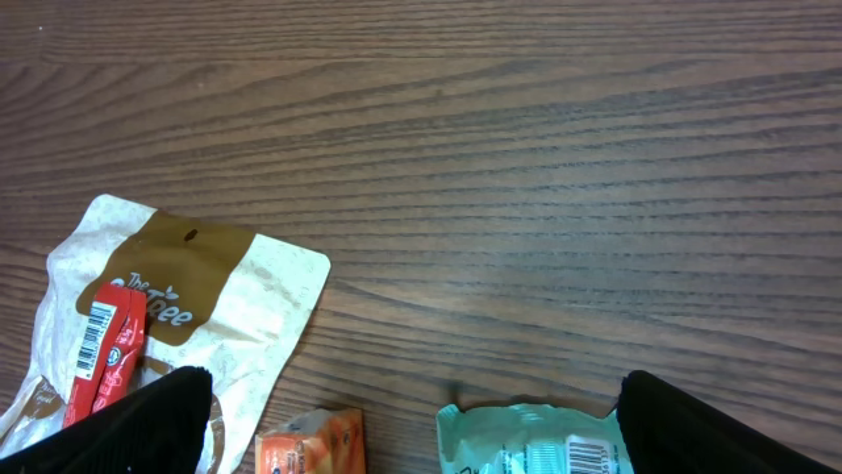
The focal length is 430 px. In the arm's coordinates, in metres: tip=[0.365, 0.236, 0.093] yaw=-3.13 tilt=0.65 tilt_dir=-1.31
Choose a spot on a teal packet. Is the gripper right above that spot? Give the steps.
Teal packet: pixel (524, 439)
Spot straight below the gripper: (458, 356)
Gap right in the picture ≈ 0.027 m
Gap up in the picture ≈ -0.029 m
Picture right, in the arm's axes = (cos(yaw), sin(yaw)) = (cos(-3.13), sin(-3.13)) = (-1.000, -0.012)
Picture up, in the arm's axes = (-sin(yaw), cos(yaw)) = (0.012, -1.000)
Move = gap right × picture right + gap up × picture up = 0.027 × (-1.000, -0.012) + (-0.029) × (0.012, -1.000) = (-0.027, 0.029) m
Goal = tip + move = (0.365, 0.236) + (-0.027, 0.029) = (0.338, 0.265) m
Distance to move = √((-0.027)² + 0.029²) = 0.040 m
Lined up (within 0.02 m)? 0.040 ≥ 0.02, so no
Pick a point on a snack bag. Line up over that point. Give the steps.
Snack bag: pixel (229, 282)
Spot straight below the gripper: (458, 356)
Gap right in the picture ≈ -0.109 m
Gap up in the picture ≈ 0.032 m
Picture right, in the arm's axes = (cos(yaw), sin(yaw)) = (cos(-3.13), sin(-3.13)) = (-1.000, -0.012)
Picture up, in the arm's axes = (-sin(yaw), cos(yaw)) = (0.012, -1.000)
Move = gap right × picture right + gap up × picture up = -0.109 × (-1.000, -0.012) + 0.032 × (0.012, -1.000) = (0.109, -0.031) m
Goal = tip + move = (0.365, 0.236) + (0.109, -0.031) = (0.474, 0.205) m
Distance to move = √(0.109² + (-0.031)²) = 0.113 m
Already lined up (within 0.02 m)? 0.113 ≥ 0.02, so no
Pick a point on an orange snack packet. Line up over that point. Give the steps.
Orange snack packet: pixel (313, 445)
Spot straight below the gripper: (458, 356)
Gap right in the picture ≈ -0.046 m
Gap up in the picture ≈ -0.028 m
Picture right, in the arm's axes = (cos(yaw), sin(yaw)) = (cos(-3.13), sin(-3.13)) = (-1.000, -0.012)
Picture up, in the arm's axes = (-sin(yaw), cos(yaw)) = (0.012, -1.000)
Move = gap right × picture right + gap up × picture up = -0.046 × (-1.000, -0.012) + (-0.028) × (0.012, -1.000) = (0.046, 0.029) m
Goal = tip + move = (0.365, 0.236) + (0.046, 0.029) = (0.411, 0.265) m
Distance to move = √(0.046² + 0.029²) = 0.054 m
Already lined up (within 0.02 m)? 0.054 ≥ 0.02, so no
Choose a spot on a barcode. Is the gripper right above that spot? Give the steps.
Barcode: pixel (103, 311)
Spot straight below the gripper: (458, 356)
Gap right in the picture ≈ -0.159 m
Gap up in the picture ≈ 0.018 m
Picture right, in the arm's axes = (cos(yaw), sin(yaw)) = (cos(-3.13), sin(-3.13)) = (-1.000, -0.012)
Picture up, in the arm's axes = (-sin(yaw), cos(yaw)) = (0.012, -1.000)
Move = gap right × picture right + gap up × picture up = -0.159 × (-1.000, -0.012) + 0.018 × (0.012, -1.000) = (0.159, -0.016) m
Goal = tip + move = (0.365, 0.236) + (0.159, -0.016) = (0.524, 0.220) m
Distance to move = √(0.159² + (-0.016)²) = 0.160 m
Lined up (within 0.02 m)? 0.160 ≥ 0.02, so no
